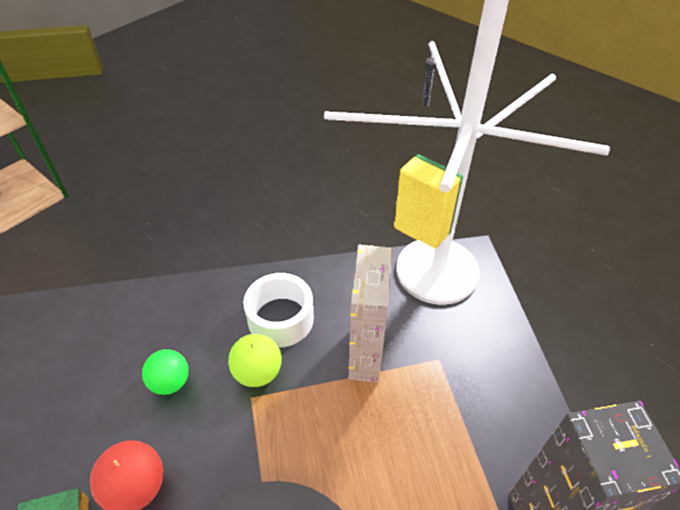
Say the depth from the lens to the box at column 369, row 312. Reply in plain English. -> Estimated at 613 millimetres.
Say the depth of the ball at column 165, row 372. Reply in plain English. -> Estimated at 686 millimetres.
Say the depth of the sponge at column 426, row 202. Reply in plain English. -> Estimated at 604 millimetres.
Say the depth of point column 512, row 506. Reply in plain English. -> Estimated at 633 millimetres.
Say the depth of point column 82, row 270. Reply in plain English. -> Estimated at 1719 millimetres.
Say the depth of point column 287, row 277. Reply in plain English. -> Estimated at 791 millimetres.
